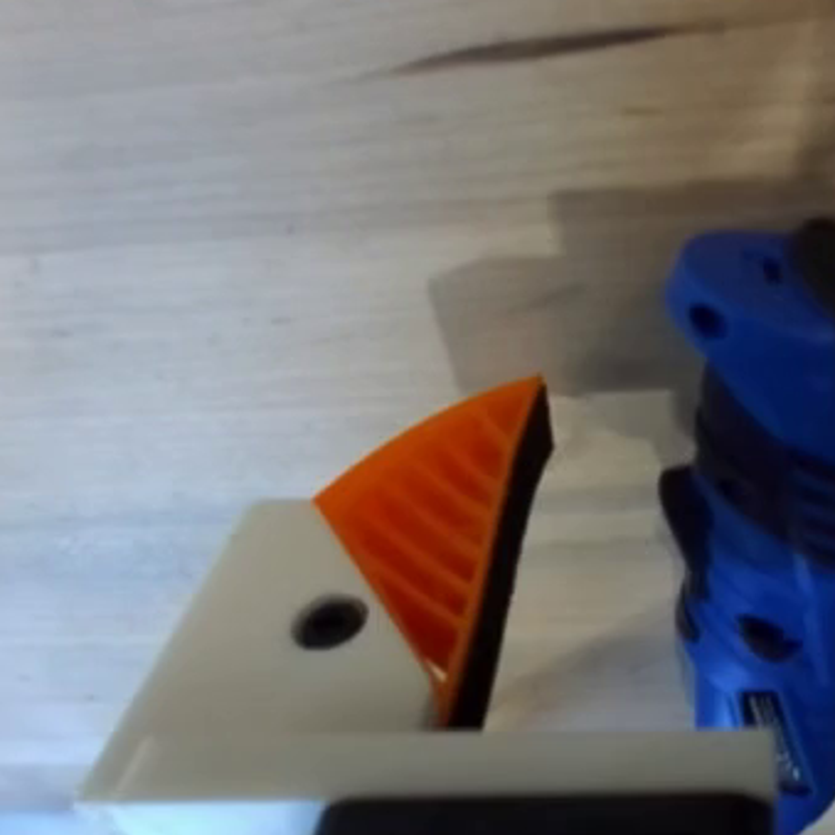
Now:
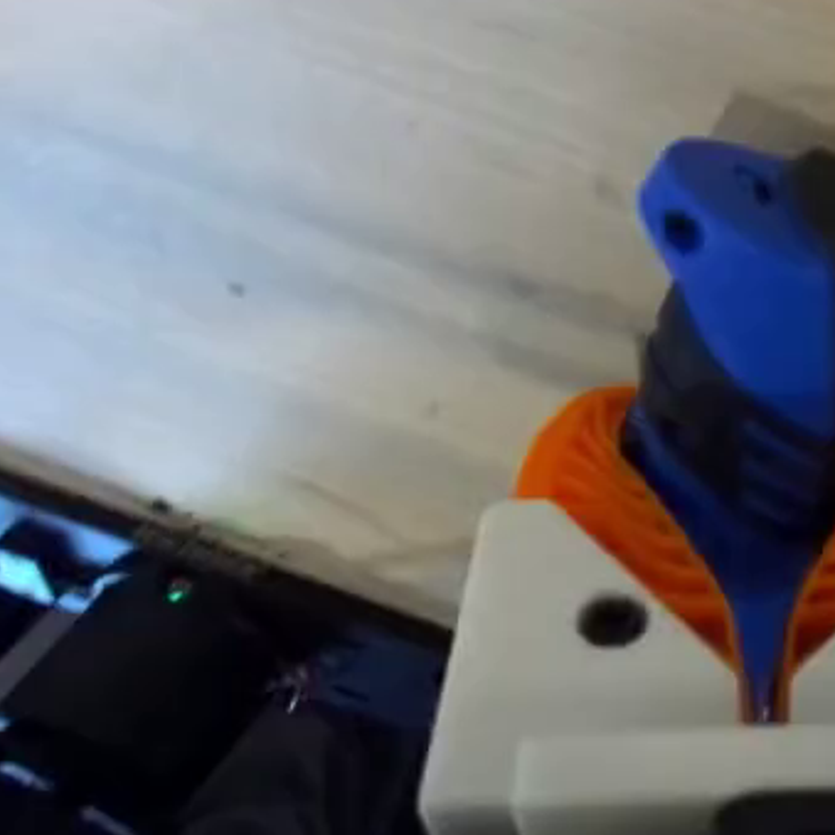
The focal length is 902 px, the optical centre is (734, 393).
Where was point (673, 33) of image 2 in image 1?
[441, 316]
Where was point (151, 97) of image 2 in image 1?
[120, 502]
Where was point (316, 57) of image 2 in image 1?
[215, 431]
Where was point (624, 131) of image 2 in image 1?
[449, 392]
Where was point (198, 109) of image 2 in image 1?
[156, 497]
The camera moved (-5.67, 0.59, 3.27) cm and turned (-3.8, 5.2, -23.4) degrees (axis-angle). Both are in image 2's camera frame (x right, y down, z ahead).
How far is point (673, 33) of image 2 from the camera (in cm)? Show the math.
In image 1: (441, 316)
Lens distortion: small
Without the rotation = (441, 316) rotated by (3.8, -5.2, 23.4) degrees = (416, 121)
Disparity in x = 416 - 673 = -257 px
Pixels from centre = 416 - 734 = -318 px
Depth = (focal length × move right - pixels from centre × move ahead) / disparity = (902 × (-5.67) - (-318) × 3.27) / (-257) = (-5114.34 - (-1039.86)) / (-257) = -4074.48 / (-257) = 15.9 cm
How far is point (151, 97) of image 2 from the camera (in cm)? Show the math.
In image 1: (120, 502)
Lens distortion: small
Without the rotation = (120, 502) rotated by (3.8, -5.2, 23.4) degrees = (12, 161)
Disparity in x = 12 - 151 = -139 px
Pixels from centre = 12 - 734 = -722 px
Depth = (focal length × move right - pixels from centre × move ahead) / disparity = (902 × (-5.67) - (-722) × 3.27) / (-139) = (-5114.34 - (-2360.94)) / (-139) = -2753.4 / (-139) = 19.8 cm
